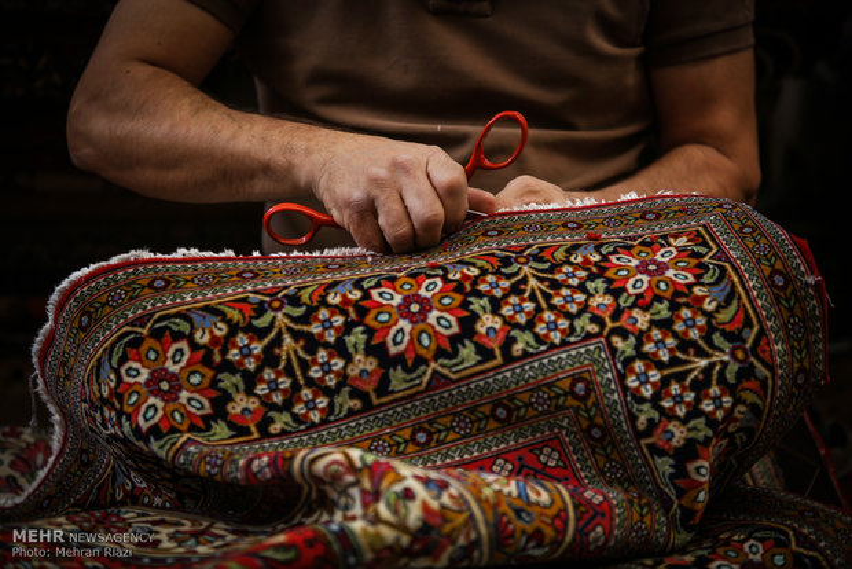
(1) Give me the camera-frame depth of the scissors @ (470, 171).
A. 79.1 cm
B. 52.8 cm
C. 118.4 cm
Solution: A.
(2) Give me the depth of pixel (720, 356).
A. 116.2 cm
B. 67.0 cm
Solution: B.
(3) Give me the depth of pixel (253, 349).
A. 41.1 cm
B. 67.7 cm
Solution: B.
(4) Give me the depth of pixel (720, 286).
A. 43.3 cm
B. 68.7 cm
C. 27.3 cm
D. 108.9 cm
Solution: B.
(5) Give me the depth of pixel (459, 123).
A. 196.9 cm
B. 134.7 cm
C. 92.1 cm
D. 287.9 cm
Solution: C.
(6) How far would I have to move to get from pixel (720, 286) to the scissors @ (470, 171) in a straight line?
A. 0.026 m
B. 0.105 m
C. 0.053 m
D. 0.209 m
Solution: D.
